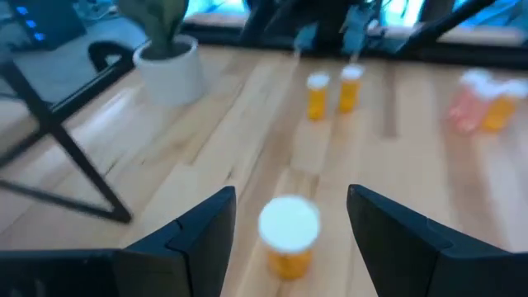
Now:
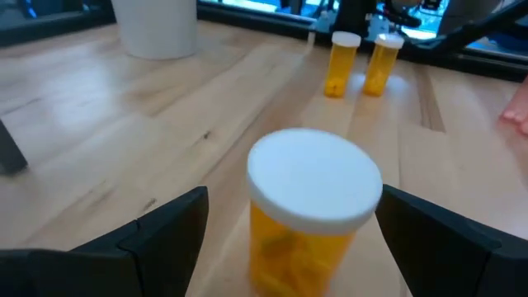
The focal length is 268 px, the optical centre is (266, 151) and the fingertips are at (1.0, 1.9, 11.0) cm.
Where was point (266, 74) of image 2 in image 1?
[264, 102]
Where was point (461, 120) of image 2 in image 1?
[414, 122]
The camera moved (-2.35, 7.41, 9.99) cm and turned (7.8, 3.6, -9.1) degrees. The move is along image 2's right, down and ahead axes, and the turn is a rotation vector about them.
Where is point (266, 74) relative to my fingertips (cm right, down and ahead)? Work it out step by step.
Same point in image 1: (264, 102)
Lens distortion: small
Corrected for the turn = (264, 102) rotated by (-7.8, -3.6, 9.1) degrees = (252, 138)
Parallax in y = 138 - 74 = 64 px
Pixels from centre = 138 - 151 = -13 px
Depth = (focal length * move down - pixels from centre * move ahead) / parallax = (268 * 7.41 - (-13) * 9.99) / 64 = (1985.88 - (-129.87)) / 64 = 2115.75 / 64 = 33.1 cm
Right of the camera = (x - centre x) * depth / focal length = (266 - 266) * 33.1 / 268 = 0.0 cm
Down from the camera = (y - centre y) * depth / focal length = (74 - 151) * 33.1 / 268 = -9.5 cm
Offset = (right, down, depth) - fingertips = (0.0, -9.5, 33.1) - (1.0, 1.9, 11.0) = (-1.0, -11.4, 22.1) cm
Would the fingertips close on that exact spot? no
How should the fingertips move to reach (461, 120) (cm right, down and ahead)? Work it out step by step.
Same point in image 1: (414, 122)
Lens distortion: small
Corrected for the turn = (414, 122) rotated by (-7.8, -3.6, 9.1) degrees = (393, 180)
Parallax in x = 393 - 461 = -68 px
Pixels from centre = 393 - 266 = 127 px
Depth = (focal length * move right - pixels from centre * move ahead) / parallax = (268 * (-2.35) - 127 * 9.99) / (-68) = (-629.8 - 1268.73) / (-68) = -1898.53 / (-68) = 27.9 cm
Right of the camera ≈ 20.6 cm
Down from the camera ≈ -3.2 cm
Offset = (right, down, depth) - fingertips = (20.6, -3.2, 27.9) - (1.0, 1.9, 11.0) = (19.6, -5.1, 16.9) cm
Would the fingertips close on that exact spot? no
